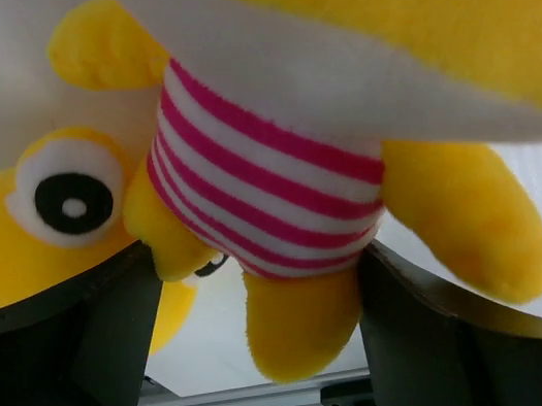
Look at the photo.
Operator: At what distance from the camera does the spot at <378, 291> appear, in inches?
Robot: Roughly 4.6 in.
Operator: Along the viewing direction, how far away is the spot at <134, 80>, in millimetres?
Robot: Around 110 mm.
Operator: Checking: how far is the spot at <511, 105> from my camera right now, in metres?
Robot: The spot at <511, 105> sits about 0.062 m away.
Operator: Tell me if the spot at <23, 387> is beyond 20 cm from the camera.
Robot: No.
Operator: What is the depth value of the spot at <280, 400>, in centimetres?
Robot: The spot at <280, 400> sits about 35.2 cm away.
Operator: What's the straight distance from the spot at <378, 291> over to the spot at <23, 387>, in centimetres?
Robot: It's about 8.8 cm.
